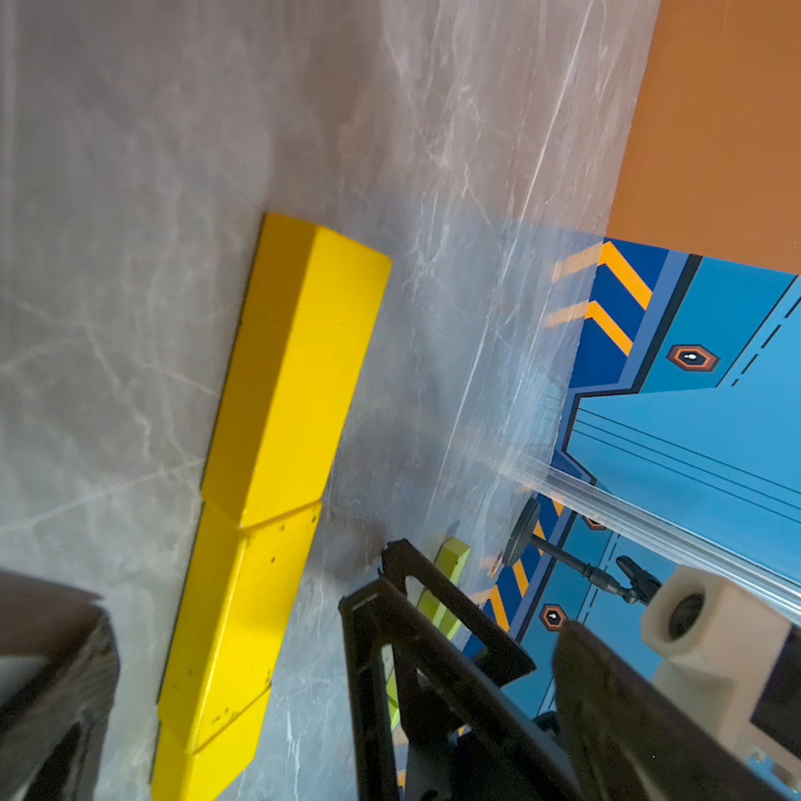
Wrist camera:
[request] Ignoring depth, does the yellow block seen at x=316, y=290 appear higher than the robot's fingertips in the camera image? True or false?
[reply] True
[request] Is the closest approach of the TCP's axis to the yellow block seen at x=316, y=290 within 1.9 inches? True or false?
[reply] False
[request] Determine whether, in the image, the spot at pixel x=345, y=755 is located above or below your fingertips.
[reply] Below
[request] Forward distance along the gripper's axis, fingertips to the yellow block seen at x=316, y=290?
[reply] 1 inch
